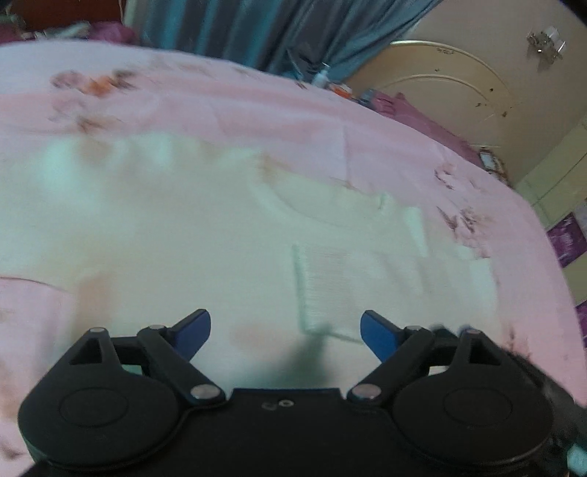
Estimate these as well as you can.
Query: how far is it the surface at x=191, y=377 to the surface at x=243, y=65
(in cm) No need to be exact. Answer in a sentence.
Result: Going straight from the surface at x=191, y=377 to the surface at x=243, y=65 covers 149 cm.
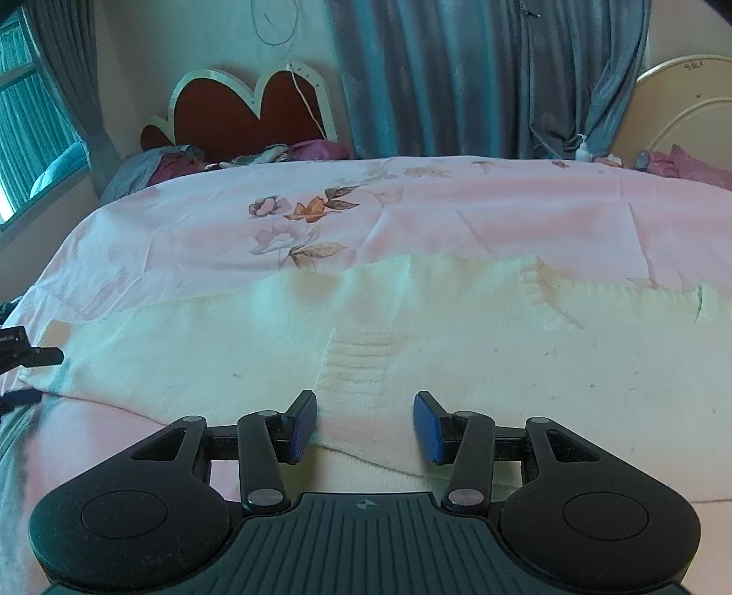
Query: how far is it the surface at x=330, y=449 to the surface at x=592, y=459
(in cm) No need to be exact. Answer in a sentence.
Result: Going straight from the surface at x=330, y=449 to the surface at x=592, y=459 covers 12 cm.
